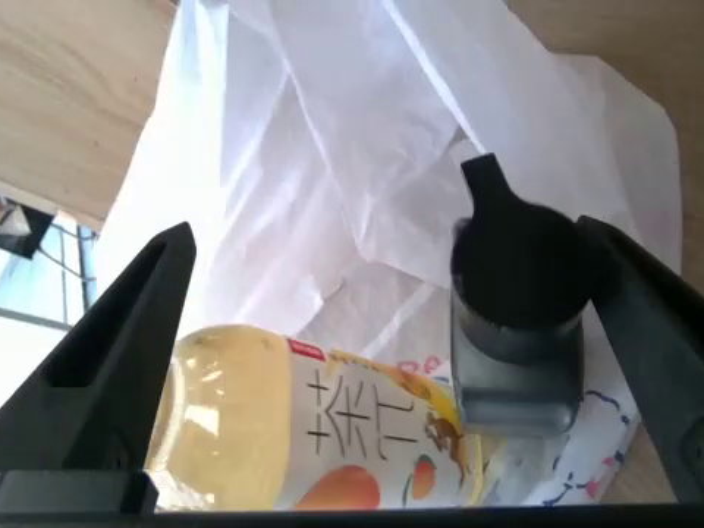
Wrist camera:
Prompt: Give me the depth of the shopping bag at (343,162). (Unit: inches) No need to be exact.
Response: 10 in, roughly.

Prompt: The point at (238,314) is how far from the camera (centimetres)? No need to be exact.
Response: That's 29 cm.

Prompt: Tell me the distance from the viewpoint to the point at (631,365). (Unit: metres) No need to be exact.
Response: The camera is 0.10 m from the point at (631,365).

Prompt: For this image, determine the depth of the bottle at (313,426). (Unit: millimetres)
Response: Its depth is about 150 mm.

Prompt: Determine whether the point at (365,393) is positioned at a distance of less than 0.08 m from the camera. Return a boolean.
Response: False

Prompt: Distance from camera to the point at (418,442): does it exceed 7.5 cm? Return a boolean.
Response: True

